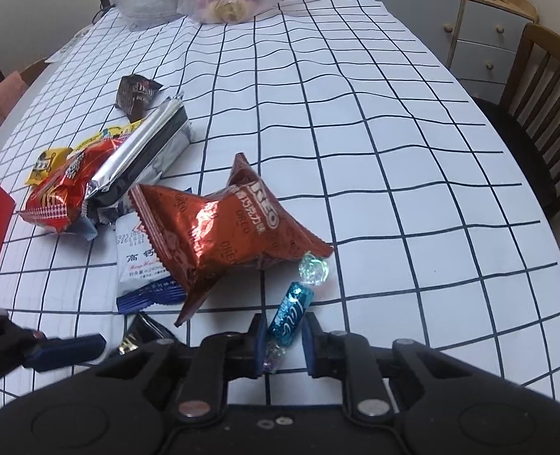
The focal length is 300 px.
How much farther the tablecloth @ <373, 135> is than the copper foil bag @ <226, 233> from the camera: 10 centimeters.
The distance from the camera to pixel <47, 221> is 18 centimeters.
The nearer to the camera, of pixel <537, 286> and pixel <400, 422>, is pixel <400, 422>.
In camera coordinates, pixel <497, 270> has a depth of 17 centimeters.
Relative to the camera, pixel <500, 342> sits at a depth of 14 centimeters.
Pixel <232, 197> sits 15 centimeters from the camera.
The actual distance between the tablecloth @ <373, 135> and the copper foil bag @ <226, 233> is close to 16 centimeters.
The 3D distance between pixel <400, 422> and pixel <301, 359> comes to 11 centimeters.
